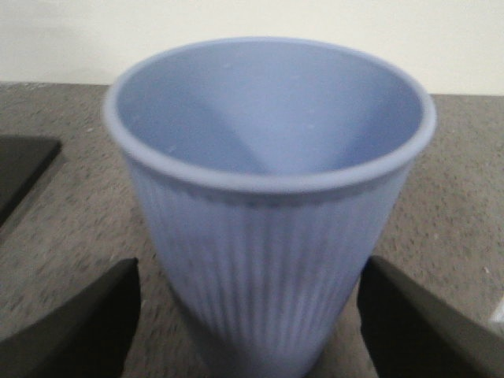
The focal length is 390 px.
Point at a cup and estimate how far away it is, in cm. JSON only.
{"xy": [270, 149], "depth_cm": 14.9}
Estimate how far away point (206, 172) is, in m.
0.071
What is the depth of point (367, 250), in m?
0.102
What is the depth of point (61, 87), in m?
0.347
